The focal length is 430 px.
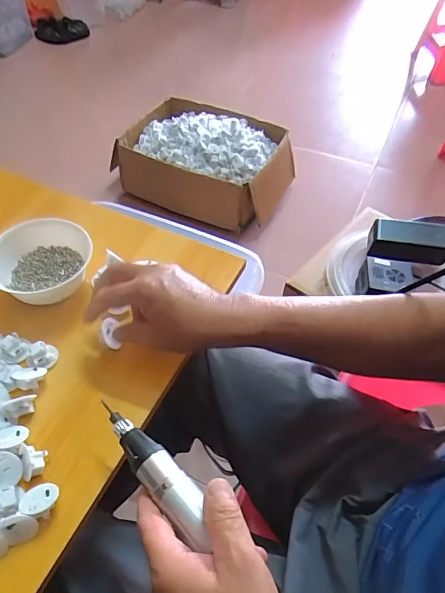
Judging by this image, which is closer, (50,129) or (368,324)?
(368,324)

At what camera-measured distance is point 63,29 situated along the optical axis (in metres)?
1.726

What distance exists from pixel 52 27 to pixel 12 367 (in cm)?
174.2

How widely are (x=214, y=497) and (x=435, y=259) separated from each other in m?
0.623

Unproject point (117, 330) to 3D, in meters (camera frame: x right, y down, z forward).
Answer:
(-0.107, 0.037, 0.429)

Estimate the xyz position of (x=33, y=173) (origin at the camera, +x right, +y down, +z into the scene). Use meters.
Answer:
(-0.943, -0.596, 2.150)

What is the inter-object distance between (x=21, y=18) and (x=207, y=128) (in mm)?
1009

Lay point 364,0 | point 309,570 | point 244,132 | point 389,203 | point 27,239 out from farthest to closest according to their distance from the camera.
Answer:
1. point 364,0
2. point 389,203
3. point 244,132
4. point 27,239
5. point 309,570

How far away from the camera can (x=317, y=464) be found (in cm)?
45.6

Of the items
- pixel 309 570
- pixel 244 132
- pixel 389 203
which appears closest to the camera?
pixel 309 570

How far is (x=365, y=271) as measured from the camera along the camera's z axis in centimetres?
70.5

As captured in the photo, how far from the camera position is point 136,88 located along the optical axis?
2001 millimetres

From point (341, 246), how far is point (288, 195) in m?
0.482

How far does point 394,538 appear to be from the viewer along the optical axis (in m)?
0.355

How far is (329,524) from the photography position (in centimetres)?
41.6

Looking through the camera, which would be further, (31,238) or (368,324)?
(31,238)

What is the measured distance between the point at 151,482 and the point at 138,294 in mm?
161

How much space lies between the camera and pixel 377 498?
1.396 feet

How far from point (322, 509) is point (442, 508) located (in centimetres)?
12.9

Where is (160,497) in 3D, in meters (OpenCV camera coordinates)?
(-0.047, 0.152, 0.306)

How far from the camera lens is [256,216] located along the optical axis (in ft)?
3.911

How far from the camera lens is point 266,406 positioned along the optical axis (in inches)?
18.73

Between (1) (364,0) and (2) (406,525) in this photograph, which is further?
(1) (364,0)
